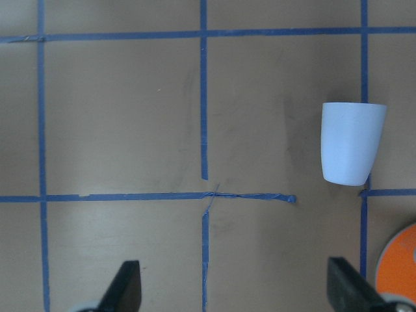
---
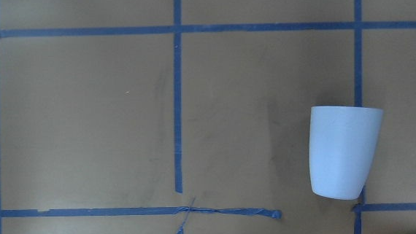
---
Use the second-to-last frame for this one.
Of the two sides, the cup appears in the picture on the right.
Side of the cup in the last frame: right.
